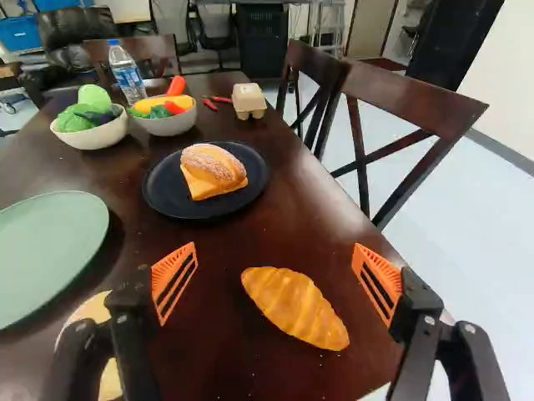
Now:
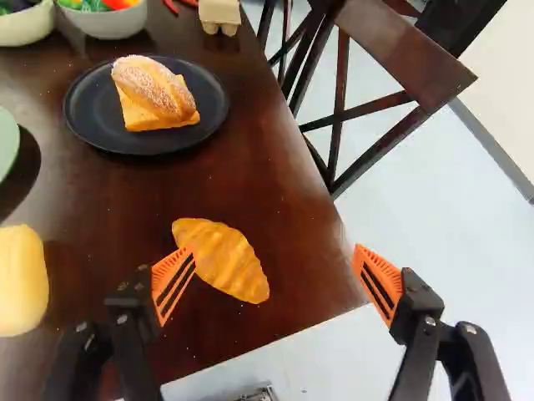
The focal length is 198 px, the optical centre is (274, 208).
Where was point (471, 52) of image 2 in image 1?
[466, 84]
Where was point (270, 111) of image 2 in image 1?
[304, 167]
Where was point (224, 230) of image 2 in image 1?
[291, 275]
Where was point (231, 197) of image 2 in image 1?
[287, 244]
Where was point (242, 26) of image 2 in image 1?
[267, 109]
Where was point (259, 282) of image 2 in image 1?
[336, 326]
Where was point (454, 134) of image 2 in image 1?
[476, 157]
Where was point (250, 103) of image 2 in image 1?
[286, 163]
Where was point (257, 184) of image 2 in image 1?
[308, 229]
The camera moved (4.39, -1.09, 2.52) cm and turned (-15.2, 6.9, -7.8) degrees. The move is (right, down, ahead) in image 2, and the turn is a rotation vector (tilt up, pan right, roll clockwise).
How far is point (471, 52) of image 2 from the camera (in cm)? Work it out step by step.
Match in image 1: (466, 84)
Lens distortion: too large to triangulate
Estimated depth: about 177.2 cm
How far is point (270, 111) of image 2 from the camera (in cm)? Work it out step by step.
Match in image 1: (304, 167)
Lens distortion: small
Without the rotation = (304, 167) rotated by (15.2, -6.9, 7.8) degrees = (291, 112)
Shift in x = 291 - 270 = 21 px
Pixels from centre = 291 - 274 = 17 px
Depth = (focal length * move right - pixels from centre * move ahead) / shift = (198 * 4.39 - 17 * 2.52) / 21 = (869.22 - 42.84) / 21 = 826.38 / 21 = 39.4 cm
